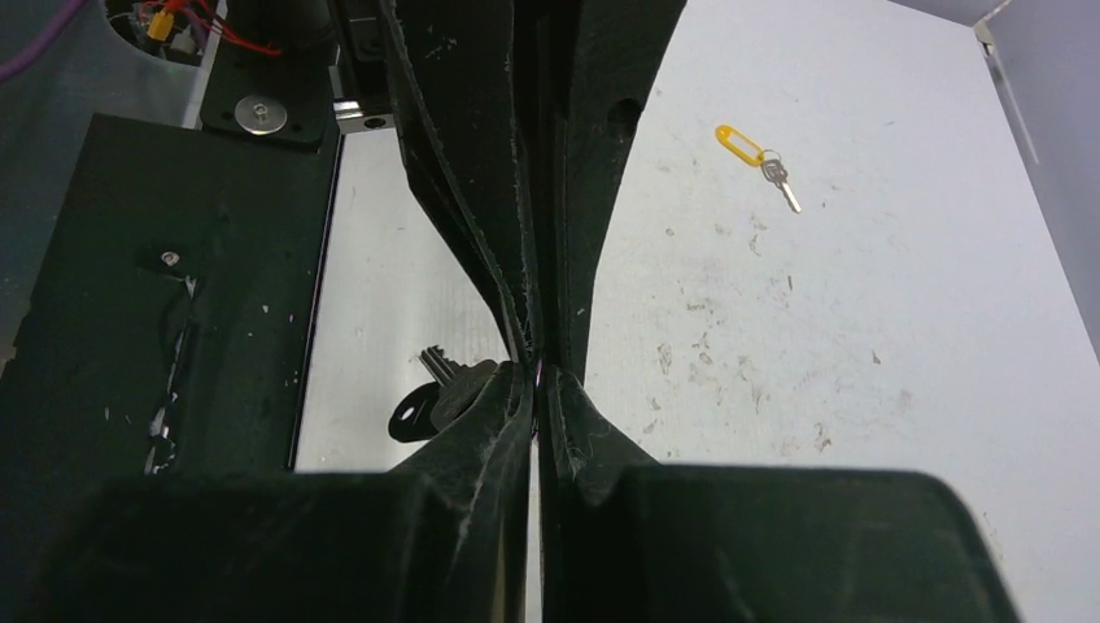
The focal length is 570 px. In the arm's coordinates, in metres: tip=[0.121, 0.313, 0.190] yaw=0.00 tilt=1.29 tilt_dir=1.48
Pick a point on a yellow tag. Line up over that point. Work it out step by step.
Yellow tag: at (740, 143)
Spot straight below the gripper: (437, 470)
Offset right in the picture ≈ 0.241 m
Offset up in the picture ≈ 0.283 m
Picture right, in the arm's axes = (cos(yaw), sin(yaw)) = (cos(0.00), sin(0.00)) = (1.000, 0.000)
Picture up, in the arm's axes = (-sin(yaw), cos(yaw)) = (0.000, 1.000)
Move = offset right × picture right + offset up × picture up = 0.241 × (1.000, 0.000) + 0.283 × (0.000, 1.000) = (0.241, 0.283) m
Target = tip + move = (0.121, 0.313) + (0.241, 0.283) = (0.362, 0.596) m
Length of the move = √(0.241² + 0.283²) = 0.372 m
Lined up already (within 0.02 m)? 0.372 ≥ 0.02, so no
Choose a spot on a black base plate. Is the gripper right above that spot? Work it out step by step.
Black base plate: at (156, 299)
Spot straight below the gripper: (437, 470)
Offset right in the picture ≈ -0.158 m
Offset up in the picture ≈ 0.083 m
Picture right, in the arm's axes = (cos(yaw), sin(yaw)) = (cos(0.00), sin(0.00)) = (1.000, 0.000)
Picture up, in the arm's axes = (-sin(yaw), cos(yaw)) = (0.000, 1.000)
Move = offset right × picture right + offset up × picture up = -0.158 × (1.000, 0.000) + 0.083 × (0.000, 1.000) = (-0.158, 0.083) m
Target = tip + move = (0.121, 0.313) + (-0.158, 0.083) = (-0.037, 0.396) m
Length of the move = √((-0.158)² + 0.083²) = 0.178 m
Lined up (within 0.02 m)? 0.178 ≥ 0.02, so no
